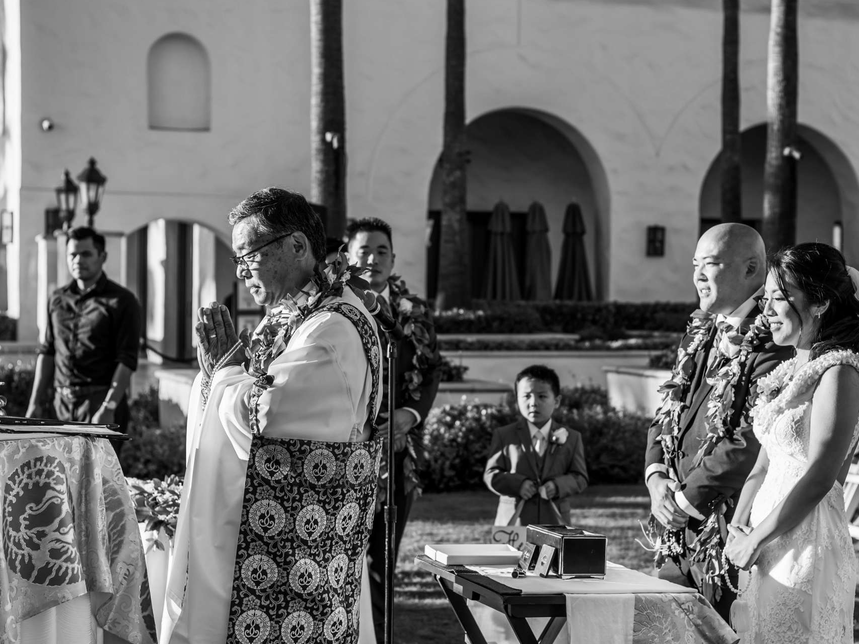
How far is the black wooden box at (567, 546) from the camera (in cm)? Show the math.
Endpoints: (526, 541), (606, 542)
Real size ≈ 25.6 cm
Apparent size = √((606 - 526)² + (542 - 541)²) = 80 px
Focal length ≈ 1300 px
Distance from the camera = focal length · real size / apparent size = 1300 · 25.6 / 80 = 416.0 cm
